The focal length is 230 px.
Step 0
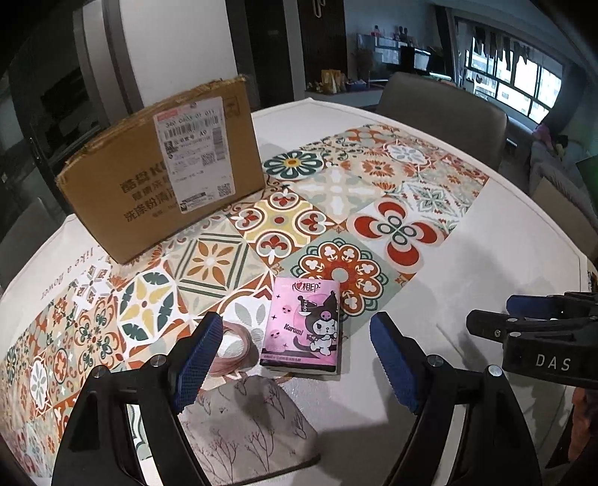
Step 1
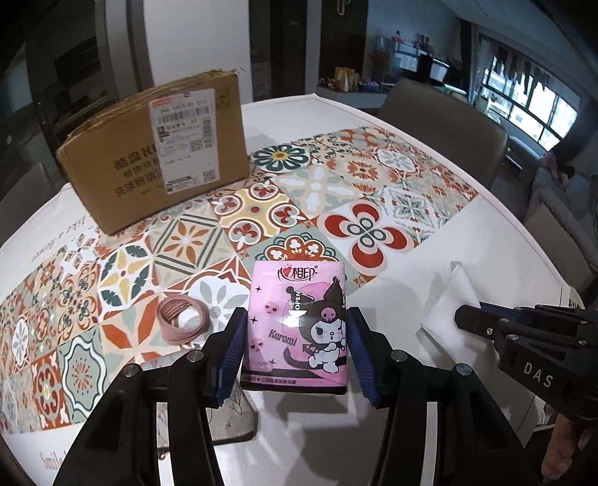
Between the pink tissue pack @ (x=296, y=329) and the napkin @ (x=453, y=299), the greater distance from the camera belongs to the napkin.
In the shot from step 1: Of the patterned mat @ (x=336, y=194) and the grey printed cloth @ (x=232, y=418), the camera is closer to the grey printed cloth.
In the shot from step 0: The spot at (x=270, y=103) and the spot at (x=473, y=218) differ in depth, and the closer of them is the spot at (x=473, y=218).
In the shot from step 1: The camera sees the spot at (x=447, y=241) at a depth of 24.5 cm.
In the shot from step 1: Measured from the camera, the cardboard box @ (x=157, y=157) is 21.2 cm away.
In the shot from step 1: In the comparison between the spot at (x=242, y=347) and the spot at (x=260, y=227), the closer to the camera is the spot at (x=242, y=347).
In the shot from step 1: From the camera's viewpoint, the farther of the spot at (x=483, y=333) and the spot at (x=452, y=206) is the spot at (x=452, y=206).
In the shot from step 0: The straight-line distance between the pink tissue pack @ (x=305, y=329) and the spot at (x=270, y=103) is 349.9 cm.
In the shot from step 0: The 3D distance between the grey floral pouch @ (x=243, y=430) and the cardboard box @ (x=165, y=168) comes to 24.5 cm.
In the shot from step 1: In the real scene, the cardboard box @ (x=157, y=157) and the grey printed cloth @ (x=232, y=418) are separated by 26.8 cm, point to point.
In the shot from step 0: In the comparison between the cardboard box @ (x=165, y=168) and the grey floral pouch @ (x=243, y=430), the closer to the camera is the grey floral pouch.
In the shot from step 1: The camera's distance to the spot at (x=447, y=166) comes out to 36.4 cm.
